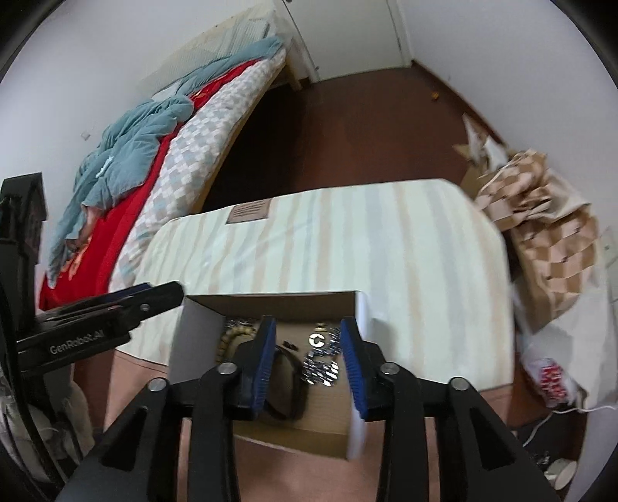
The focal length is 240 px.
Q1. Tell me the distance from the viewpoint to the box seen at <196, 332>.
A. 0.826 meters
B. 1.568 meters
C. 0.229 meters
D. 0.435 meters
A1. C

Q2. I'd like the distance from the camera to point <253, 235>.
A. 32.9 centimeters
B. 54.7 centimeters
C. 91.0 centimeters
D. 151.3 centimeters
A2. A

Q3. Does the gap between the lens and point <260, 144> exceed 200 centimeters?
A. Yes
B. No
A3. B

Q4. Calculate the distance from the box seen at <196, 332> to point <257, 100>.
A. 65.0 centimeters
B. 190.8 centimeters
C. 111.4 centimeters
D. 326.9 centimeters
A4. C

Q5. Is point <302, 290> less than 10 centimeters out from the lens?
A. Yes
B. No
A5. B

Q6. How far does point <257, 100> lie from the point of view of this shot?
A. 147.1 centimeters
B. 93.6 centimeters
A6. B

